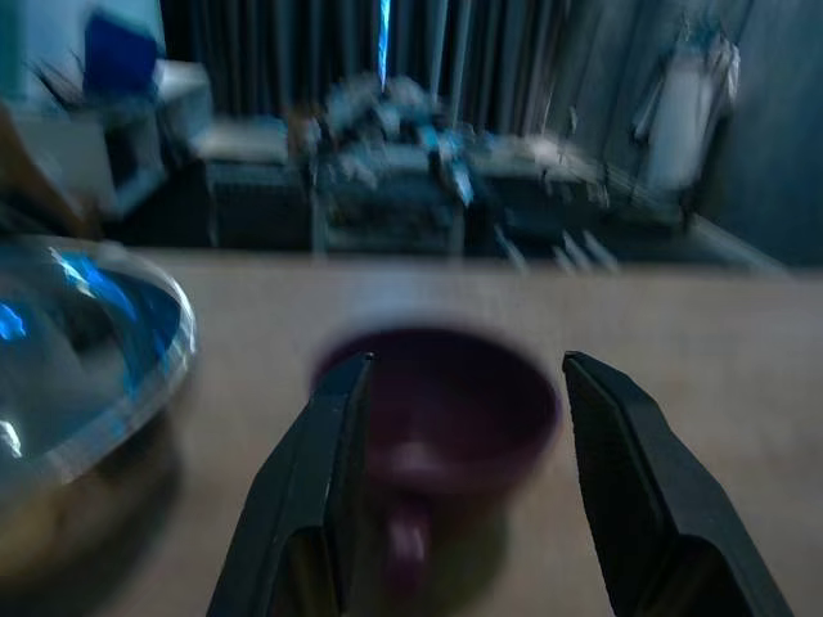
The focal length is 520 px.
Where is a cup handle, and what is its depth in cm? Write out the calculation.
Location: (406, 523)
Edge pixels: (388, 548), (429, 549)
Apparent size = sqrt((429 - 388)^2 + (549 - 548)^2) = 41 px
Physical size ≈ 1.3 cm
Depth = focal length * physical size / apparent size = 520 * 1.3 / 41 = 16.5 cm
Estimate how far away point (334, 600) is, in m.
0.068
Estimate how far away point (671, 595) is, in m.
0.069
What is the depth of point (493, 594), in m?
0.183
